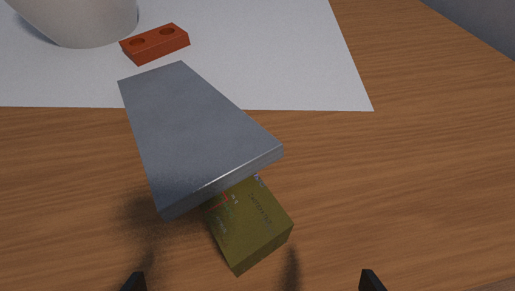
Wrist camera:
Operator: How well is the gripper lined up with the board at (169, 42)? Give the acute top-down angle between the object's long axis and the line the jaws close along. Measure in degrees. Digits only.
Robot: 42
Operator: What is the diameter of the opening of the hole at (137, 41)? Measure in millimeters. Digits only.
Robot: 21
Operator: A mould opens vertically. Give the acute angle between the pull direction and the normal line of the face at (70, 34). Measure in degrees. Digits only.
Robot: 73
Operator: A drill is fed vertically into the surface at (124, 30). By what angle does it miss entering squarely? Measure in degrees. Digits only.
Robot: 69
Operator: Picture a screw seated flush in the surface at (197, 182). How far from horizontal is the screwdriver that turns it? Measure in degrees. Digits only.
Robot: 76
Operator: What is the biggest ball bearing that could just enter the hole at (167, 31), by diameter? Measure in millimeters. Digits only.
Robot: 22
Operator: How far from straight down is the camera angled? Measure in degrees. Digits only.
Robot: 37
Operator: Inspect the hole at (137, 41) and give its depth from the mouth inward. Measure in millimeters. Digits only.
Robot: 6
